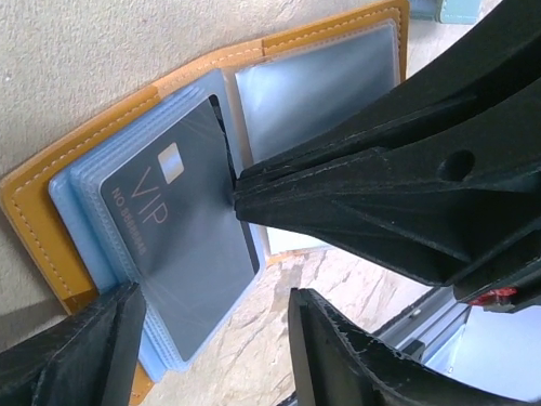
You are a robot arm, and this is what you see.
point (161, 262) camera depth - 5.8 in
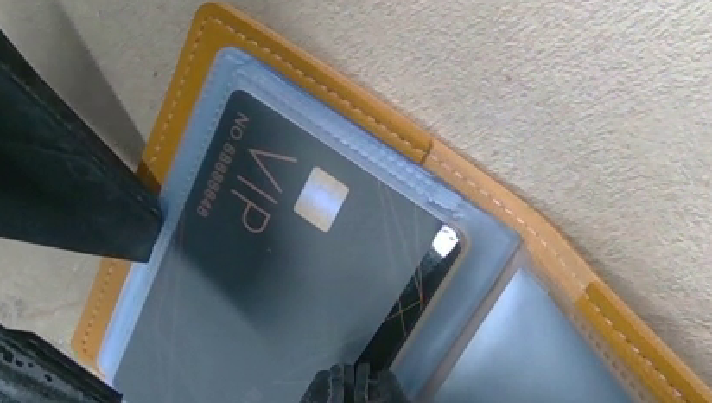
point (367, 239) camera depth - 5.7 in
